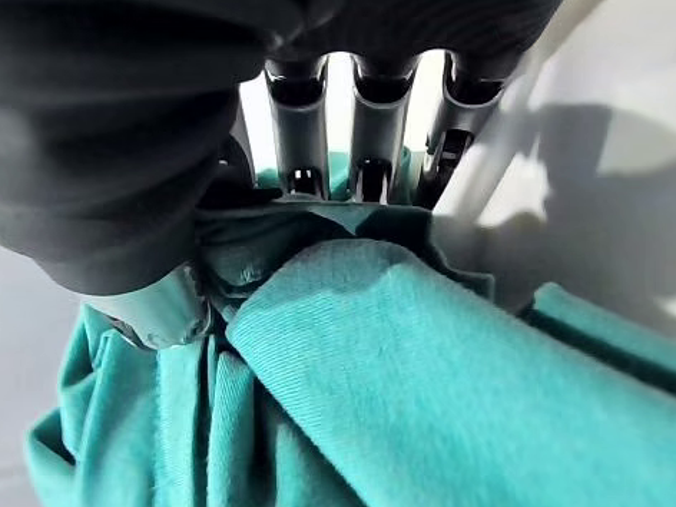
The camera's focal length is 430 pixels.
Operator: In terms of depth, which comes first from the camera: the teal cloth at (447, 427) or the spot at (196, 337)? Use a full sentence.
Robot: Of the spot at (196, 337) and the teal cloth at (447, 427), the one nearer the lens is the teal cloth at (447, 427).
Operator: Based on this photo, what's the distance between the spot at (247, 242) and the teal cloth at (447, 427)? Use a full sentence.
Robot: The spot at (247, 242) and the teal cloth at (447, 427) sit about 5cm from each other.
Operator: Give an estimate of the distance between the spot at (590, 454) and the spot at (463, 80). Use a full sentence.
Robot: The straight-line distance between the spot at (590, 454) and the spot at (463, 80) is 8cm.
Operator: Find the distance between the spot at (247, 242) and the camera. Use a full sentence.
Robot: From where the picture was taken, the spot at (247, 242) is about 9cm away.
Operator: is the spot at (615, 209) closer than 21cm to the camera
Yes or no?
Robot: yes
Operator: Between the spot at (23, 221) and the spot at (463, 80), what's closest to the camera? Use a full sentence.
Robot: Between the spot at (23, 221) and the spot at (463, 80), the one more in the foreground is the spot at (23, 221).
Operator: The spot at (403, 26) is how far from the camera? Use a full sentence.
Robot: The image puts the spot at (403, 26) at a depth of 8cm.
